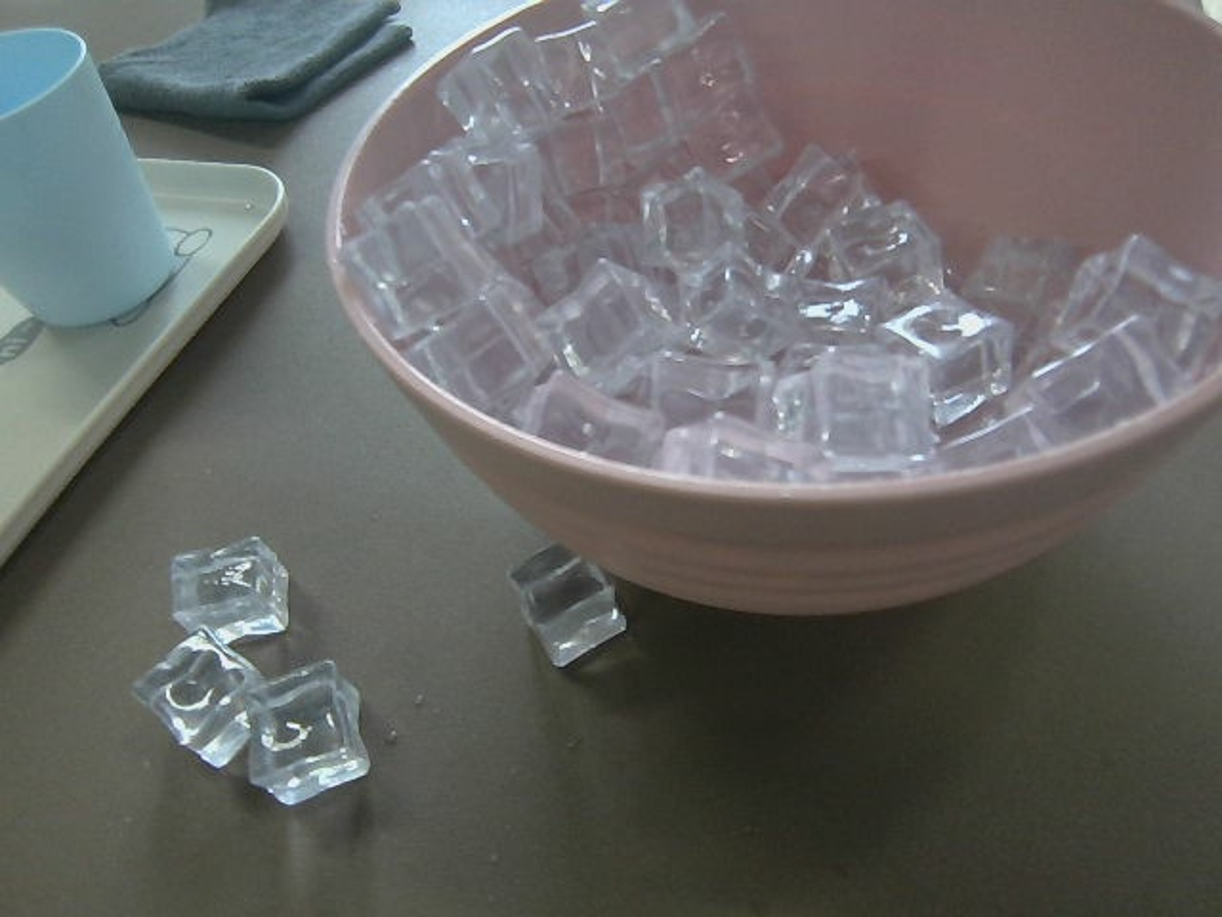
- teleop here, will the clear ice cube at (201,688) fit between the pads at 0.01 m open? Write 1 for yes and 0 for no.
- 0
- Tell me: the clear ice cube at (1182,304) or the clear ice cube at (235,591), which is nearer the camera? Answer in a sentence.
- Checking the clear ice cube at (1182,304) against the clear ice cube at (235,591), the one with less depth is the clear ice cube at (1182,304).
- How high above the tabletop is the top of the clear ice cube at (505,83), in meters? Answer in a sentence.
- The top of the clear ice cube at (505,83) is 0.10 m above the tabletop.
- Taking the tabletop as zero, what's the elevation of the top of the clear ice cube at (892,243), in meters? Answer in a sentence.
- The top of the clear ice cube at (892,243) is 0.04 m above the tabletop.
